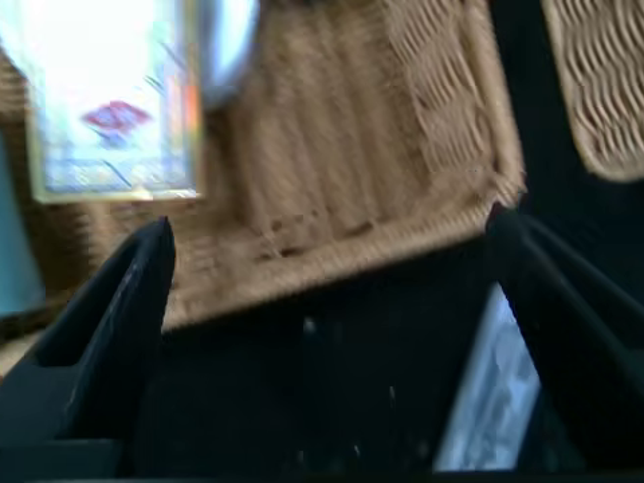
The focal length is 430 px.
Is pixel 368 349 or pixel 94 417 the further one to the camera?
pixel 368 349

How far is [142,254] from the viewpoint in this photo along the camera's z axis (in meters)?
0.097

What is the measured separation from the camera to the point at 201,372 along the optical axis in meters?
0.212

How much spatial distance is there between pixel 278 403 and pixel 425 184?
135mm

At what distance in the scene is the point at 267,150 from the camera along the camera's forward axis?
0.703 ft

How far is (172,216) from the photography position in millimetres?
205

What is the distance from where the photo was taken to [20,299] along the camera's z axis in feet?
0.489

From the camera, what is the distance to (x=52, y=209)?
194 millimetres

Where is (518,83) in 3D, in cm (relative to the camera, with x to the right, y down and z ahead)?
(10.9, -8.8, 24.7)

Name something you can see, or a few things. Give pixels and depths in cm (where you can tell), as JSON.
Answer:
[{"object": "black cloth", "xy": [317, 389], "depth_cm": 22.3}, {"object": "small printed box", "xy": [116, 109], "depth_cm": 15.2}, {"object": "clear plastic case", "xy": [498, 395]}]

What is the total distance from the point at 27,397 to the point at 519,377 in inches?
9.07

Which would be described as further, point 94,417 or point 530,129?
point 530,129

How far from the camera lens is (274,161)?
0.215 m

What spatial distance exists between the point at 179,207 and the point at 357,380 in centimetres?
12.6

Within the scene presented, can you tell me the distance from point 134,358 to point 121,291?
0.050ft

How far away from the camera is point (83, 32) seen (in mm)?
149

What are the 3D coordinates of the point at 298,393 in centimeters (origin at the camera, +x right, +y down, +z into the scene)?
(-1.2, 7.8, 22.1)

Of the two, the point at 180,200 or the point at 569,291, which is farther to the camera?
the point at 180,200
